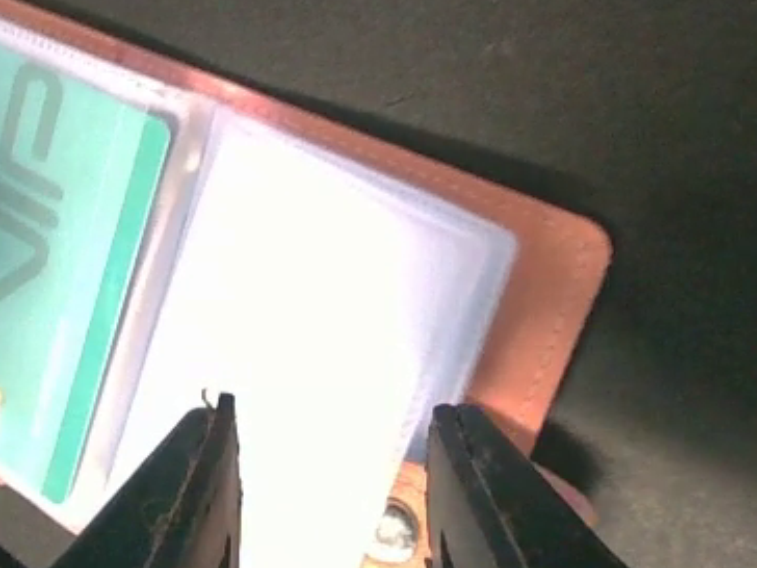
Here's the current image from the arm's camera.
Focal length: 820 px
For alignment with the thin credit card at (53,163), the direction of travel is left.
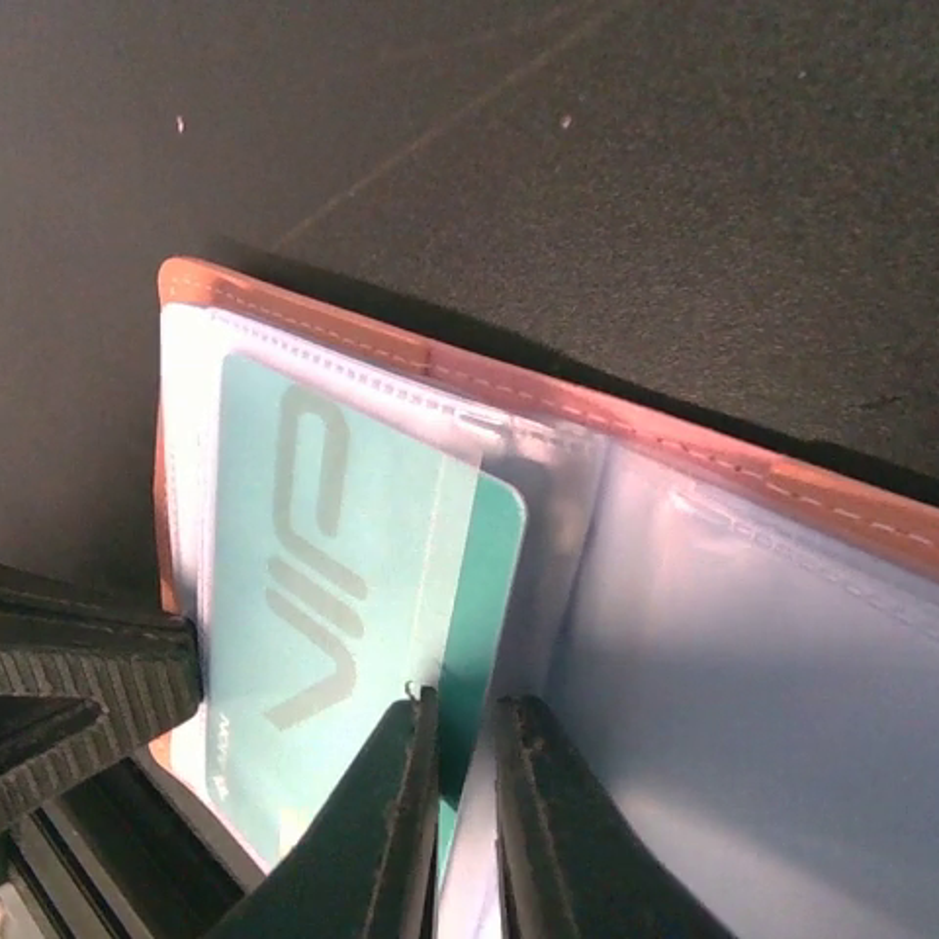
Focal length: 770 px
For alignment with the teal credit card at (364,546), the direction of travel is left.
